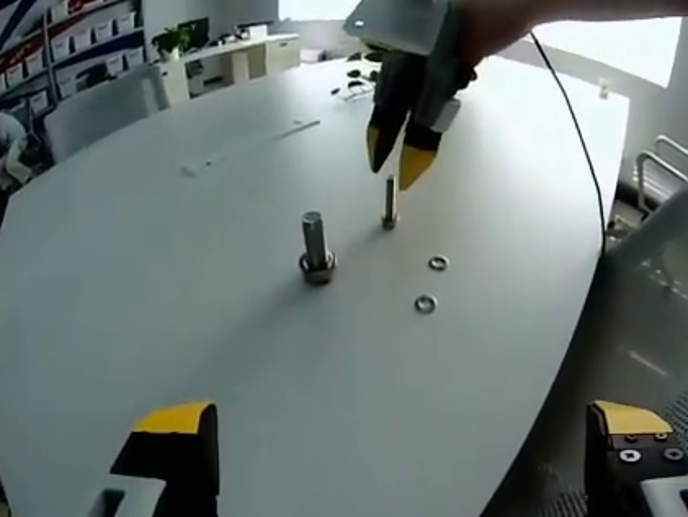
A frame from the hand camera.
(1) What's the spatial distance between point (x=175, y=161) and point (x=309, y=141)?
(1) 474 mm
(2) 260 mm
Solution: 2
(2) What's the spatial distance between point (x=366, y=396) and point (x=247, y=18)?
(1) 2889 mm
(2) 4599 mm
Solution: 2
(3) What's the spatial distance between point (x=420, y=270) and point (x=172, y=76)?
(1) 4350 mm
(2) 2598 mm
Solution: 2
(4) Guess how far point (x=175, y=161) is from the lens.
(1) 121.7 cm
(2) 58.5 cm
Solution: 2
